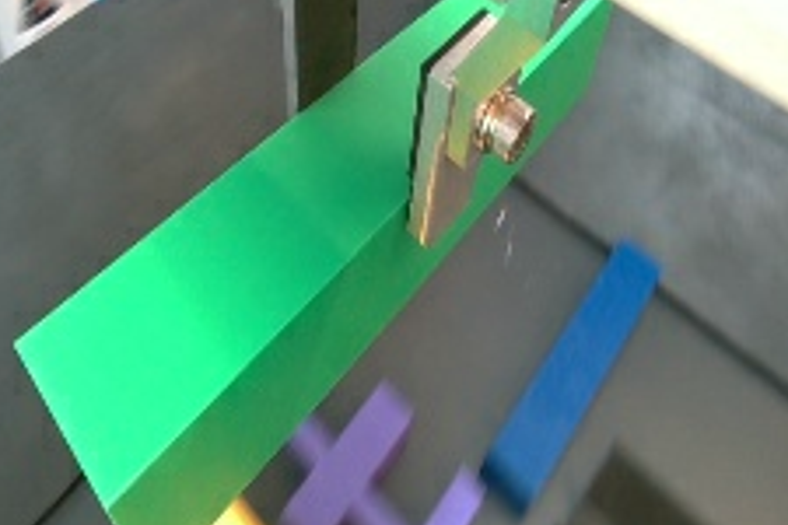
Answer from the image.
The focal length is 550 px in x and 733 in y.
<question>Could you tell me how long the blue bar at 544,421 is in the real world (cm)?</question>
<answer>19.8cm</answer>
<question>Report the depth value at the blue bar at 544,421. Measure in cm.</question>
<answer>38.4cm</answer>
